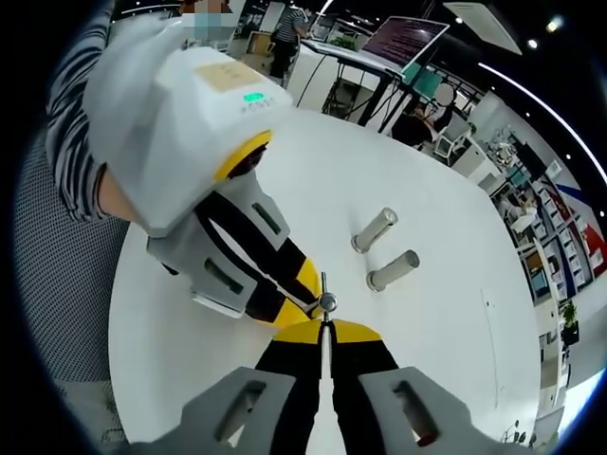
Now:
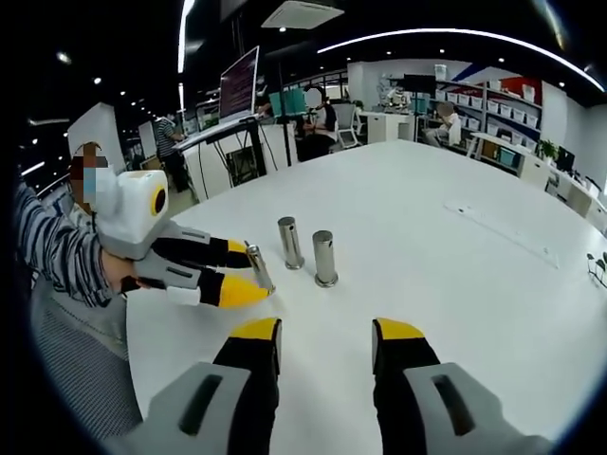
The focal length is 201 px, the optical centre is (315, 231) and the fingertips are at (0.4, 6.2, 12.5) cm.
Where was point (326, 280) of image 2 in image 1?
[376, 284]
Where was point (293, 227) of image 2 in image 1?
[391, 224]
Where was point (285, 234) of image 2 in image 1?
[379, 224]
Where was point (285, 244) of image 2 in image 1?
[370, 228]
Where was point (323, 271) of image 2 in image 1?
[382, 278]
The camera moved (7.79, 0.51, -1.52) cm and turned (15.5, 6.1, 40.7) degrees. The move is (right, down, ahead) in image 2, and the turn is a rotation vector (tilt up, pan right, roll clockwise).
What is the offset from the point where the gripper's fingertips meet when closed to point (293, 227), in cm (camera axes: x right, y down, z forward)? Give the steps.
Same point in image 1: (391, 224)
Lens distortion: small
Corrected for the turn = (391, 224) rotated by (-15.5, -6.1, -40.7) degrees = (365, 234)
Shift in x = 365 − 293 = 72 px
Pixels from centre = 365 − 315 = 50 px
Depth = (focal length × move right − pixels from centre × move ahead) ÷ shift = (201 × 7.79 − 50 × (-1.52)) ÷ 72 = (1565.79 − (-76)) ÷ 72 = 1641.79 ÷ 72 = 22.8 cm
Right of the camera = (x − centre x) × depth ÷ focal length = (293 − 315) × 22.8 ÷ 201 = -2.5 cm
Down from the camera = (y − centre y) × depth ÷ focal length = (227 − 231) × 22.8 ÷ 201 = -0.5 cm
From the fingertips = (right, down, depth) − fingertips = (-2.5, -0.5, 22.8) − (0.4, 6.2, 12.5) = (-2.9, -6.7, 10.3) cm
Between the fingers? no
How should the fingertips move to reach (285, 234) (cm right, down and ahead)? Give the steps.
Same point in image 1: (379, 224)
Lens distortion: small
Corrected for the turn = (379, 224) rotated by (-15.5, -6.1, -40.7) degrees = (357, 242)
Shift in x = 357 − 285 = 72 px
Pixels from centre = 357 − 315 = 42 px
Depth = (focal length × move right − pixels from centre × move ahead) ÷ shift = (201 × 7.79 − 42 × (-1.52)) ÷ 72 = (1565.79 − (-63.84)) ÷ 72 = 1629.63 ÷ 72 = 22.6 cm
Right of the camera = (x − centre x) × depth ÷ focal length = (285 − 315) × 22.6 ÷ 201 = -3.4 cm
Down from the camera = (y − centre y) × depth ÷ focal length = (234 − 231) × 22.6 ÷ 201 = 0.3 cm
From the fingertips = (right, down, depth) − fingertips = (-3.4, 0.3, 22.6) − (0.4, 6.2, 12.5) = (-3.8, -5.9, 10.1) cm
Between the fingers? no
